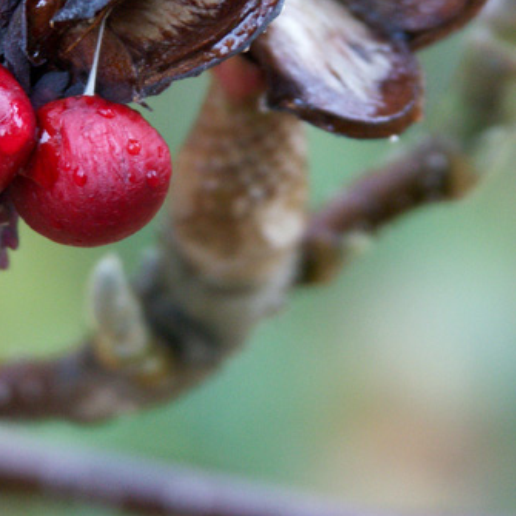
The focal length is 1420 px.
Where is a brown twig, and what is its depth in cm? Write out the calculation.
Pixel: (381, 204)
Edges: (301, 262), (459, 151)
Apparent span = sqrt((459 - 301)^2 + (262 - 151)^2) = 193 px
Actual span: about 1.4 cm
Depth = focal length * actual span / apparent span = 1420 * 1.4 / 193 = 10.3 cm
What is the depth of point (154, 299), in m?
0.10
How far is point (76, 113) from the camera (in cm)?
6.0
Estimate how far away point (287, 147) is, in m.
0.09
